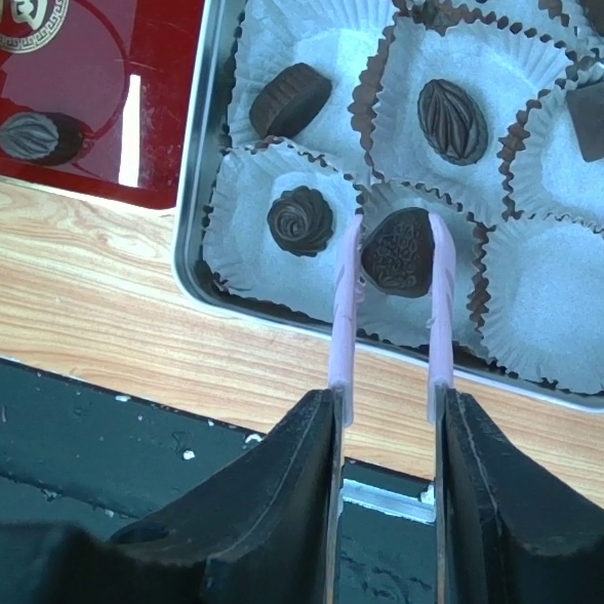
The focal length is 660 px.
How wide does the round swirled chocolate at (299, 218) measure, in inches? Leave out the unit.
1.0
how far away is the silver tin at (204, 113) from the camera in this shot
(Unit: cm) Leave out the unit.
24.8
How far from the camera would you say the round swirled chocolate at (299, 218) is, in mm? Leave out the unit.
272
